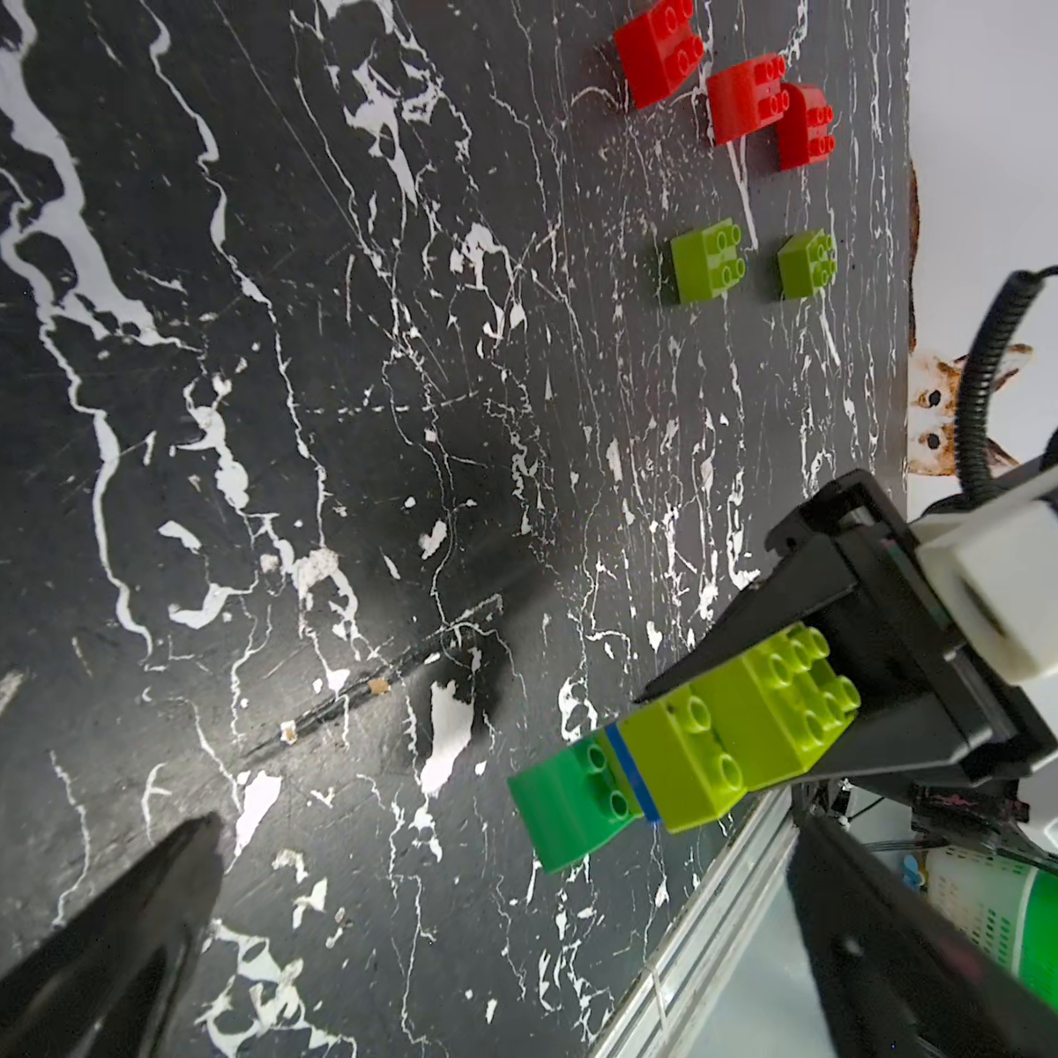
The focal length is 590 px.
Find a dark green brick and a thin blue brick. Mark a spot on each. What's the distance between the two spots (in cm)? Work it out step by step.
Dark green brick: pixel (573, 806), depth ≈ 18.1 cm
Thin blue brick: pixel (643, 798), depth ≈ 17.3 cm
Gap across the image ≈ 2.0 cm
Depth gap = 18.1 - 17.3 = 0.8 cm
Total distance = √(gap across the image² + depth gap²) = √(2.0² + 0.8²) = 2.2 cm
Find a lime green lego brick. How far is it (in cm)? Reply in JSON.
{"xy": [784, 695], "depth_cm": 16.6}
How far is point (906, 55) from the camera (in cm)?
53.0
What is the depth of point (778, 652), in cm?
17.1
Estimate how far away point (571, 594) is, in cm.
27.5
